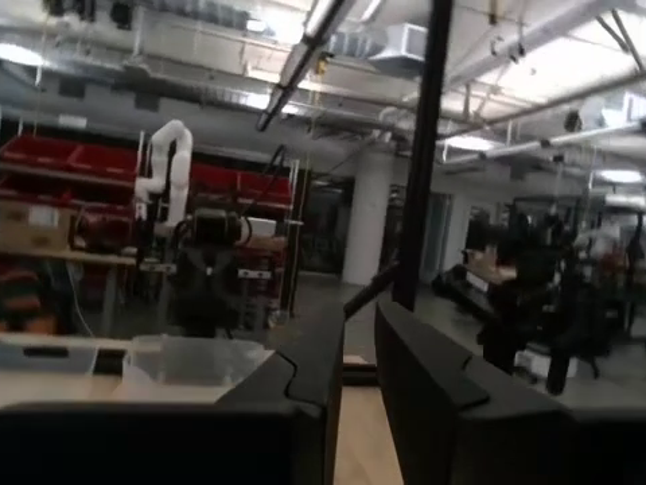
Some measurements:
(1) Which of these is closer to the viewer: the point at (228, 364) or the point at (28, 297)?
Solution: point at (228, 364)
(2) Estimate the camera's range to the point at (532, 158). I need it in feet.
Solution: 15.9
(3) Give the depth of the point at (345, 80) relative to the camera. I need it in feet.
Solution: 13.9
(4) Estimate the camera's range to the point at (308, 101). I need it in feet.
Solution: 14.9
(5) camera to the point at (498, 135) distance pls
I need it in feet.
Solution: 15.8
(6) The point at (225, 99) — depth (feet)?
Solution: 14.8
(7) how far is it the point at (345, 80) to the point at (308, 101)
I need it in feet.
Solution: 1.6
